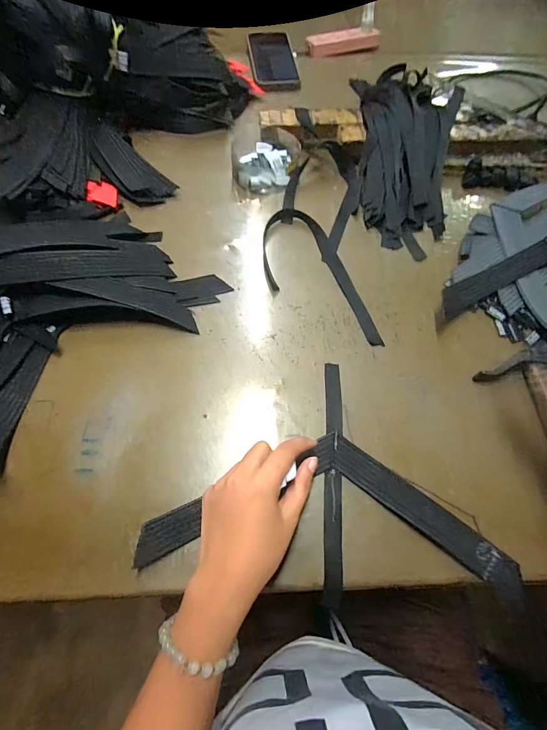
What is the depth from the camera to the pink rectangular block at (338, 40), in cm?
69.1
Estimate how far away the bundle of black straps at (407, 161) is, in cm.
51.3
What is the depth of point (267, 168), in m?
0.504
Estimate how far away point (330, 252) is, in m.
0.445
